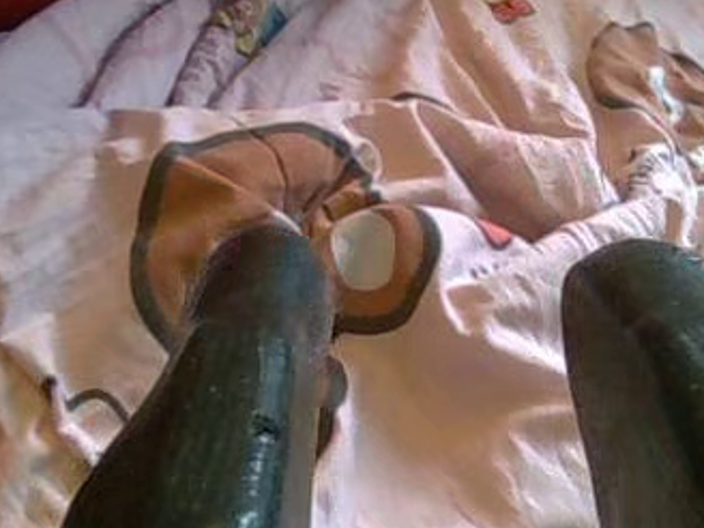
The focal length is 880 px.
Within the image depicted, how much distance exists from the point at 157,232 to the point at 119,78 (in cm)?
16.6

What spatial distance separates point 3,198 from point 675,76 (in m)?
0.588

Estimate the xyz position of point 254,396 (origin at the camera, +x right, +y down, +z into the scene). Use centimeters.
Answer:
(-0.8, 1.0, 6.9)

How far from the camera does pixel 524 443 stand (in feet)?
1.402

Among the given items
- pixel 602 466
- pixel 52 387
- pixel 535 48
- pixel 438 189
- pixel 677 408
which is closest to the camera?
pixel 677 408

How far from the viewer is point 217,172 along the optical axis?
460mm

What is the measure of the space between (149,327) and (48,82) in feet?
0.604

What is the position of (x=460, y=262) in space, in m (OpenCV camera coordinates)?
(0.057, -0.001, 0.467)

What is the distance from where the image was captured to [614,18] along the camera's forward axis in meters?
0.804

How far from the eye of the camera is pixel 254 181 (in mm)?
468

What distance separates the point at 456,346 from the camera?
443 millimetres

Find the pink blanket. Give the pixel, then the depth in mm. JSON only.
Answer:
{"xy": [421, 213], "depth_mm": 479}

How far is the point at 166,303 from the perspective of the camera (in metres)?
0.425

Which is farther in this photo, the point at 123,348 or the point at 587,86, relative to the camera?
the point at 587,86

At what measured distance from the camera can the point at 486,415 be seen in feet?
1.435

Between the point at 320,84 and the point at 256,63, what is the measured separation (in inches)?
1.99

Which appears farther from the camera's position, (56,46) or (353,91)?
(353,91)

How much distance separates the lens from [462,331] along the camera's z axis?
44.1cm
